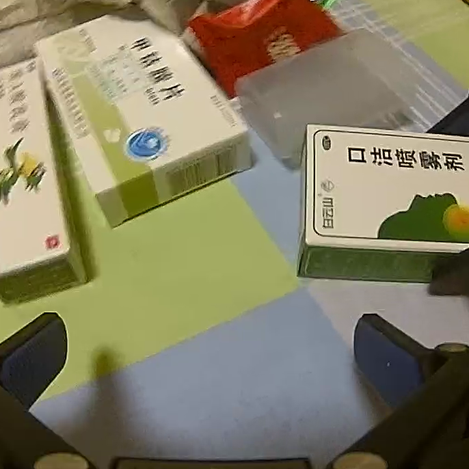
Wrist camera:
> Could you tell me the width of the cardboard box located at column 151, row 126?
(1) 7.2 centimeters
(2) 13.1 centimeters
(1)
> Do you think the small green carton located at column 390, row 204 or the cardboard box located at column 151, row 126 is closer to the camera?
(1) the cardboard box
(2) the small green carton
(2)
